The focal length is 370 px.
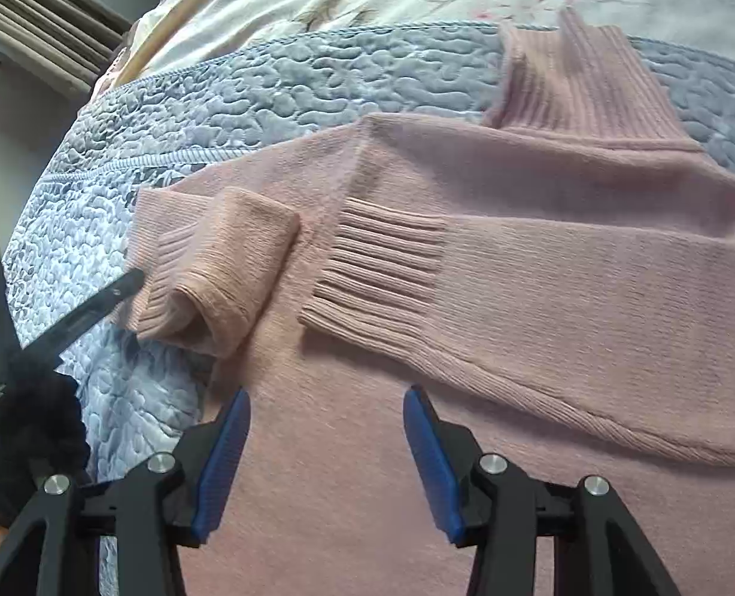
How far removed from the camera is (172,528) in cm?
5.6

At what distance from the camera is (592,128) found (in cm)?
19.5

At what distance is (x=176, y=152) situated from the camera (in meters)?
0.335

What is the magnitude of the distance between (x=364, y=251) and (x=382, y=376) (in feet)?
0.255

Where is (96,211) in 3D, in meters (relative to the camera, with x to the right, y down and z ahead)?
(-0.349, -0.117, 0.372)

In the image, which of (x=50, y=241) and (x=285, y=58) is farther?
(x=50, y=241)

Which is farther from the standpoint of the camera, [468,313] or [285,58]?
[285,58]

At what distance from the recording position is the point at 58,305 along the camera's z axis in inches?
13.97

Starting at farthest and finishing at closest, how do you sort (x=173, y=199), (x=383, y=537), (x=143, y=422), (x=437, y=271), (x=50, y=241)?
(x=50, y=241) > (x=173, y=199) > (x=143, y=422) > (x=437, y=271) > (x=383, y=537)

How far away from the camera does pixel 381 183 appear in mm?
250

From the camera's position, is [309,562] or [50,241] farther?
[50,241]

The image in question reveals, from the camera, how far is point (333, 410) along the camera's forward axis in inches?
8.27

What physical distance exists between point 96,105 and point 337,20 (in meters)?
0.458

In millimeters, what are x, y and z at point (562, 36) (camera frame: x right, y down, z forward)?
(171, -217, 216)

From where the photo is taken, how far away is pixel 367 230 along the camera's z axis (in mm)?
233

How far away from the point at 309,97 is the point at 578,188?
9.47 inches

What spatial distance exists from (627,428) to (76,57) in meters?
1.446

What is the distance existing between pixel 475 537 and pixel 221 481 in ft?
0.205

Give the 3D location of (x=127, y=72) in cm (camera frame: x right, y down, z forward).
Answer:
(-40.2, -40.1, 44.6)

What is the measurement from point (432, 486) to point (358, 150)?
230 millimetres

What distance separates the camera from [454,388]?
0.639ft

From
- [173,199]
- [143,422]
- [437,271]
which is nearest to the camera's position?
[437,271]

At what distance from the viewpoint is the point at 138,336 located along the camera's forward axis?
24.6 cm
